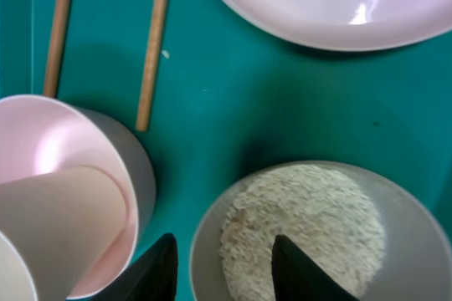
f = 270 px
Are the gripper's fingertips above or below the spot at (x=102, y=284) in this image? above
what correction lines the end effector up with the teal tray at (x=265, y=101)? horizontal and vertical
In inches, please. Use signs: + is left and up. [-1.0, +1.2]
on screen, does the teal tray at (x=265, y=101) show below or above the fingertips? above
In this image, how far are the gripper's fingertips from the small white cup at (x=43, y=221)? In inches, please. 3.4
